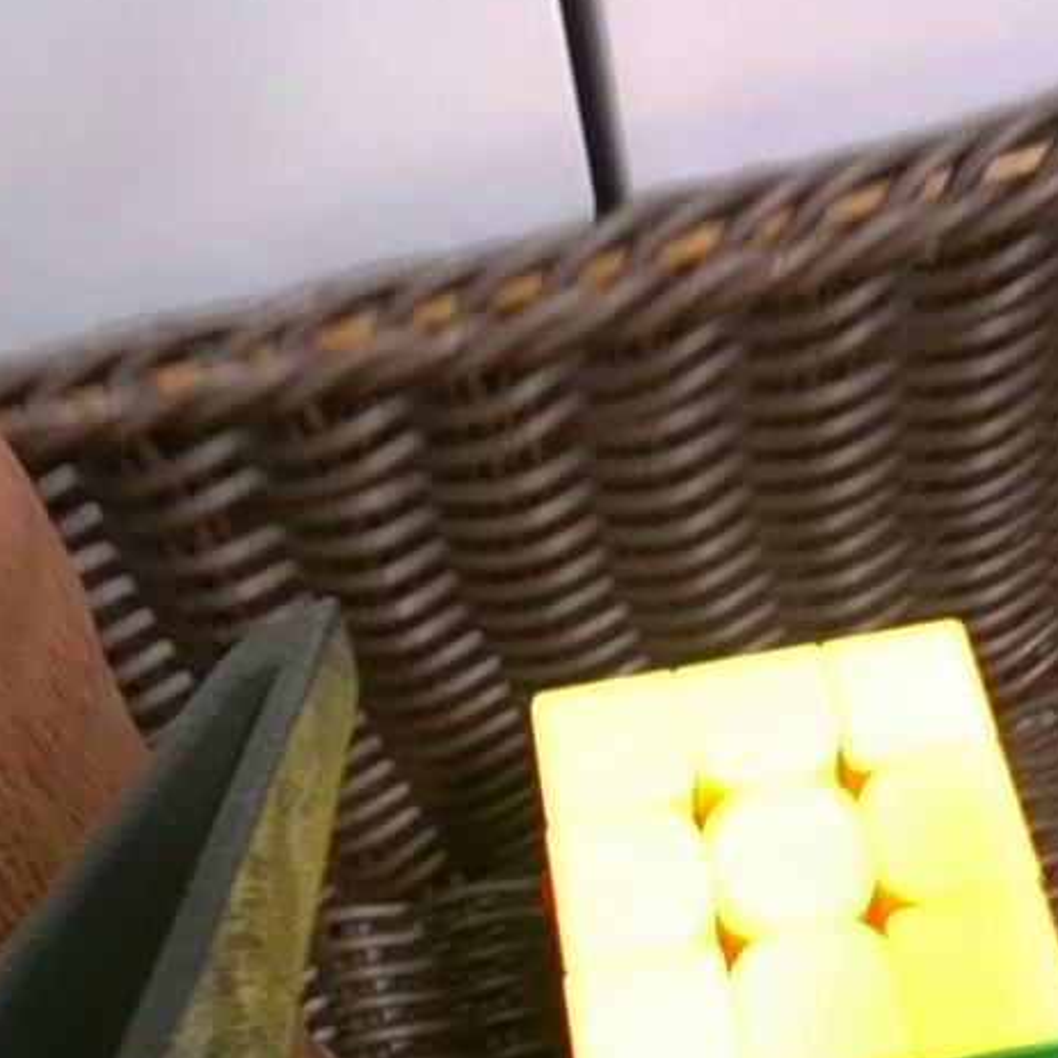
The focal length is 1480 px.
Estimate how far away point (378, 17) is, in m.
0.153
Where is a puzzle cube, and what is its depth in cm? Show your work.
Position in the image: (823, 1002)
Opposite edges: (566, 986), (1044, 896)
Size in pixels = √((1044 - 566)² + (986 - 896)²) = 486 px
True size ≈ 5.4 cm
Depth = focal length × true size / size in pixels = 1480 × 5.4 / 486 = 16.4 cm
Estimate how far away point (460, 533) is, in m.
0.192
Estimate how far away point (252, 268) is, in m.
0.174
